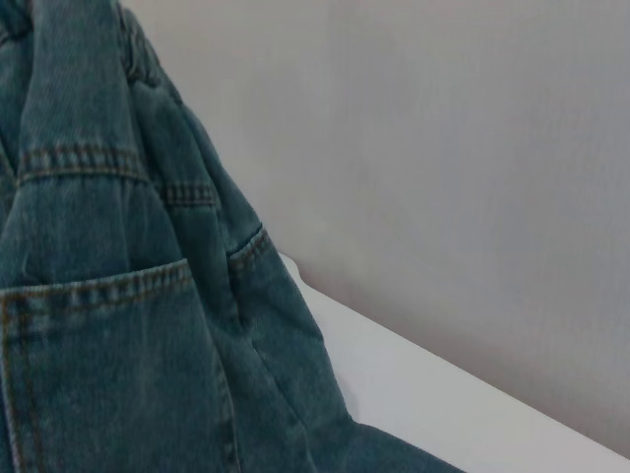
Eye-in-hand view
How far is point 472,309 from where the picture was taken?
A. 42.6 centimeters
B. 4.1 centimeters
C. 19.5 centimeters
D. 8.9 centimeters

A

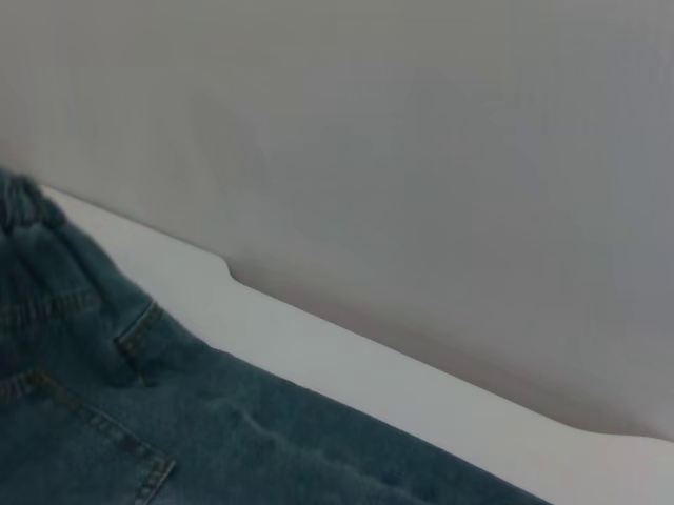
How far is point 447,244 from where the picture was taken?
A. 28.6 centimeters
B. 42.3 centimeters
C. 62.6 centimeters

B

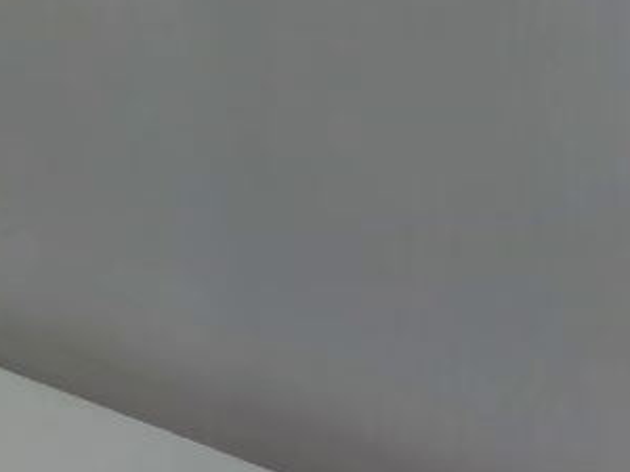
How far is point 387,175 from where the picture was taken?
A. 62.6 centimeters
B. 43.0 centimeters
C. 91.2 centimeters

B

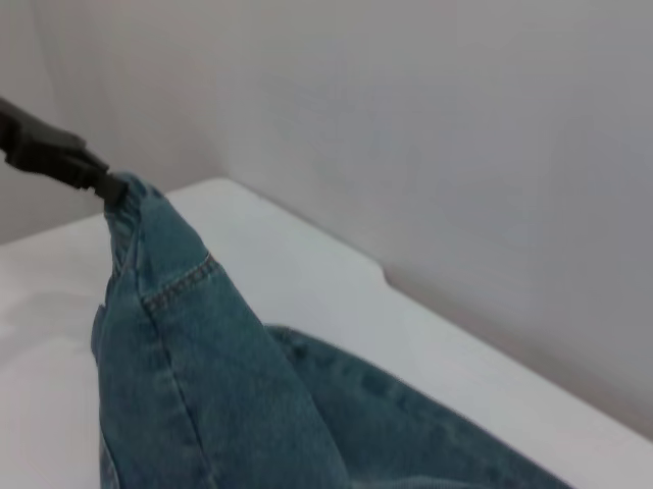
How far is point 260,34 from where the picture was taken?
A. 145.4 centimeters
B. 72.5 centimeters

B

